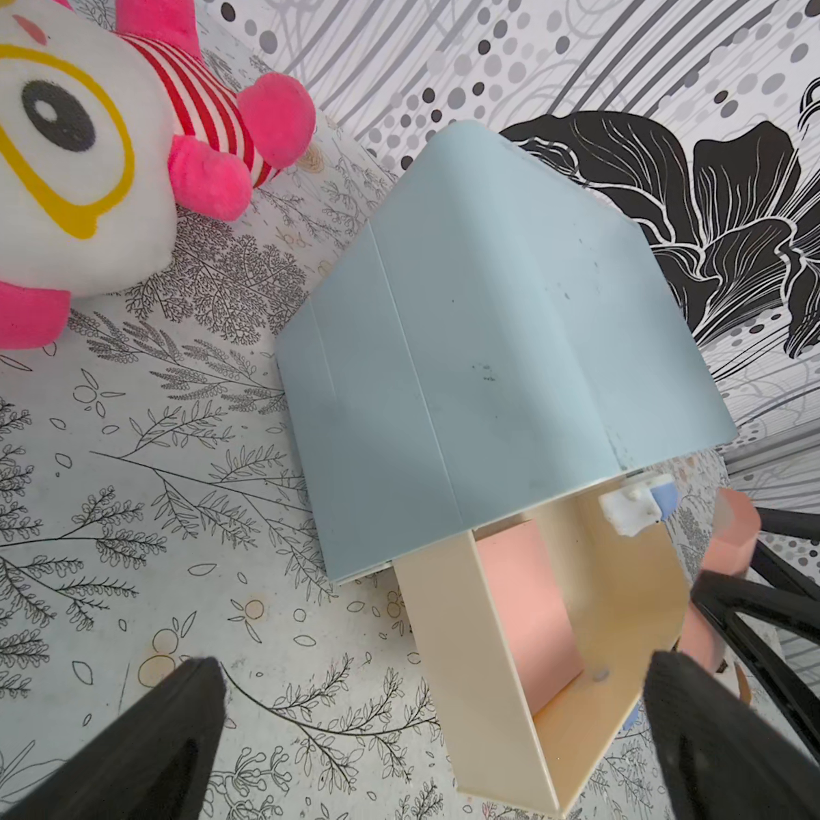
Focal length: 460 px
Question: Should a stitched panorama frame go on the left or right edge to reveal more space on the plush toy at 11,138's side of the gripper?
Answer: left

Question: After a left-right mirror of this image, would the plush toy at 11,138 sit in the left or right half?
Answer: right

